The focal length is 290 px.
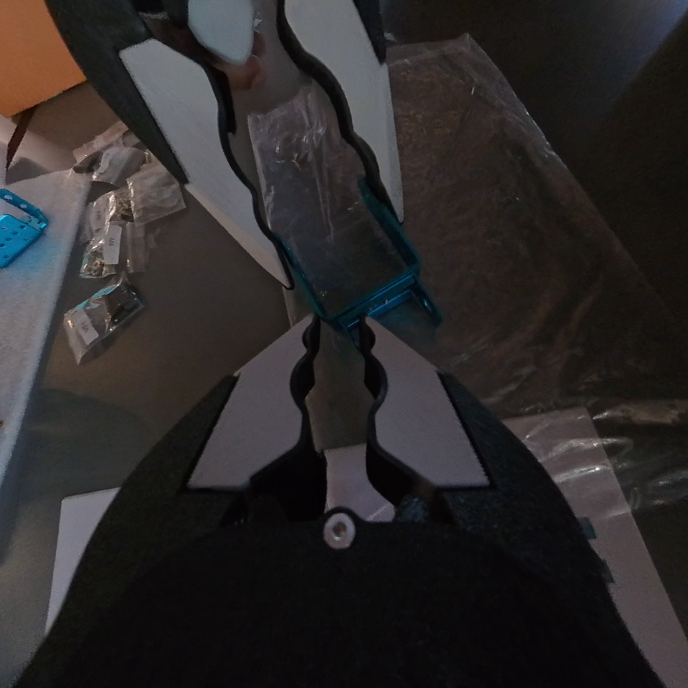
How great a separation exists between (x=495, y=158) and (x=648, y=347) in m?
0.130

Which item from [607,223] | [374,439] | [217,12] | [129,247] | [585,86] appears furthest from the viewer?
[129,247]

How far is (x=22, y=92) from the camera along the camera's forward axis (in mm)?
307

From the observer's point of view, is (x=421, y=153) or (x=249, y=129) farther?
(x=249, y=129)

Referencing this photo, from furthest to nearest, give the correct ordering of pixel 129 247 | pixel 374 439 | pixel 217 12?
pixel 129 247 > pixel 217 12 > pixel 374 439

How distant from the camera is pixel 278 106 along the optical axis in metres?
0.231

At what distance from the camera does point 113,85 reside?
0.326ft

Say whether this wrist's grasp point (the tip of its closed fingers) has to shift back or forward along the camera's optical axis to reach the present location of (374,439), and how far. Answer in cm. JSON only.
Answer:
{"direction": "back", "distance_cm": 7.9}

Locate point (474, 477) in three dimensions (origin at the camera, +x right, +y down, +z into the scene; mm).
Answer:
(29, 30, 64)

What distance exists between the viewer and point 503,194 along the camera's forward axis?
167 mm

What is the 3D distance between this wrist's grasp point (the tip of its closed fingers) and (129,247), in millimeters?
184

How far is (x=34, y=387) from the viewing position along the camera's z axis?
204 millimetres

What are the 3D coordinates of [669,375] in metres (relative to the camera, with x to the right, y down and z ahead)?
(0.141, 0.014, 0.125)

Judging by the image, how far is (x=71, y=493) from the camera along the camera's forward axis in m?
0.173

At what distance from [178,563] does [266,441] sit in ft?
0.093

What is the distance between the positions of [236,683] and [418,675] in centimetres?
2.3

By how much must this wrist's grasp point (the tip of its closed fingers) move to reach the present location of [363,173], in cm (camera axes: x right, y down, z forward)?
(1.3, -10.0, 4.0)

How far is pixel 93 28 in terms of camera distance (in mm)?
92

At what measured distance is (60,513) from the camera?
6.72 inches

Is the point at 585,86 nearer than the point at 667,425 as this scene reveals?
No

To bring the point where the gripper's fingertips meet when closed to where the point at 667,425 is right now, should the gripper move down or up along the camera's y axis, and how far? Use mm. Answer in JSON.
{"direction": "down", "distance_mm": 48}

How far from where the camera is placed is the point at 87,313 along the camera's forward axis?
0.681 ft

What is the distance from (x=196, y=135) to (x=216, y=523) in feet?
0.432

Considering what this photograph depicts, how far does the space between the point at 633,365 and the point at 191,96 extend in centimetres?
21.2

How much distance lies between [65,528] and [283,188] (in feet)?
0.823

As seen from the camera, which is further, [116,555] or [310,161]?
[310,161]

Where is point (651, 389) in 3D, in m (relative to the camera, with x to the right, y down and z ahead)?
(0.133, 0.020, 0.125)
